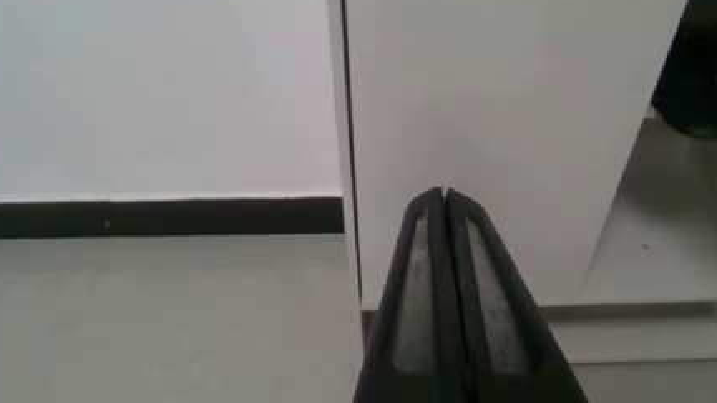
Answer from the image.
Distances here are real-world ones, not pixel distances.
(1) Give me the direct distance from the spot at 545,261 to the spot at 261,116. Tell me briefly.
Solution: Roughly 475 millimeters in a straight line.
(2) I want to know how far the spot at 629,15 is from the spot at 175,156. Tell me briefly.
Solution: About 701 millimeters apart.
(3) How far back is the spot at 261,116 relative to the spot at 706,266, as seen by the camera? Answer in a sentence.
Solution: The spot at 261,116 sits 146 millimeters further back.
